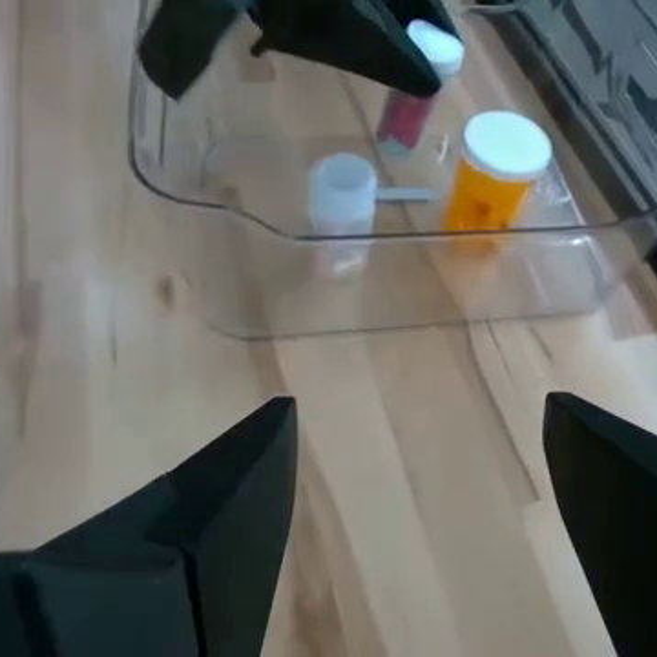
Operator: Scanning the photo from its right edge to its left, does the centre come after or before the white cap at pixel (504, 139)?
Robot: after
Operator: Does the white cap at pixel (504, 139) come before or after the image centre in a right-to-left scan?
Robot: before
